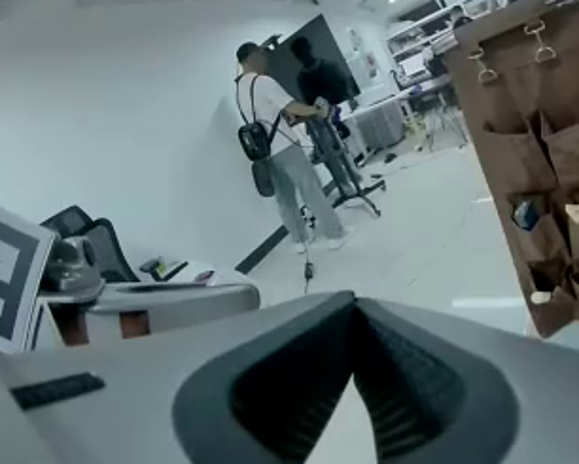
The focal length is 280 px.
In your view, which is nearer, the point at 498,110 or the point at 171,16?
the point at 498,110

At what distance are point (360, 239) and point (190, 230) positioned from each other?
1.362 meters

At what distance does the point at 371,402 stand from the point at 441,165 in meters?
2.728

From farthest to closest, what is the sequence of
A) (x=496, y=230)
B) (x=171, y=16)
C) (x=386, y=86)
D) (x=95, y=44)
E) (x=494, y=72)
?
(x=386, y=86) > (x=171, y=16) > (x=95, y=44) > (x=496, y=230) > (x=494, y=72)

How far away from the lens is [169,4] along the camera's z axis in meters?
2.229

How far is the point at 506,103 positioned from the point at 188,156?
2.436m

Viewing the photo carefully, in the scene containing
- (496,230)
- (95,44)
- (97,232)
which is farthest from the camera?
(95,44)

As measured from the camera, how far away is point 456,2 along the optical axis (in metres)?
2.876

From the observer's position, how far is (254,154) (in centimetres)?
203.2

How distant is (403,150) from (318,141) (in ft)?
4.580

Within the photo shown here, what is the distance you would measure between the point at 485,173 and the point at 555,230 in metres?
0.183

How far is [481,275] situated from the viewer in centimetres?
117.2

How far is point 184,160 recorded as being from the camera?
93.84 inches

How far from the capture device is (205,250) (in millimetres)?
2453

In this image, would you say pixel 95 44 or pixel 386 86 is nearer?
pixel 95 44

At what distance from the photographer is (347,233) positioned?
2259mm

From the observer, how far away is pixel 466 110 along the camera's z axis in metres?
0.435

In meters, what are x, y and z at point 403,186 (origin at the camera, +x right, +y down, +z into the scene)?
(1.028, -0.383, 2.421)

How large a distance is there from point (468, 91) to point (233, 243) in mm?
2375

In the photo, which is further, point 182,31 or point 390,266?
point 182,31

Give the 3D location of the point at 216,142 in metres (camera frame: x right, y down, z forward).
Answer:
(-0.691, -0.787, 2.560)

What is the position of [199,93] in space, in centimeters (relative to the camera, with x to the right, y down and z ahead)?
(-88.7, -123.5, 246.4)

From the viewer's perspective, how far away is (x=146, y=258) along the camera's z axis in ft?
7.152
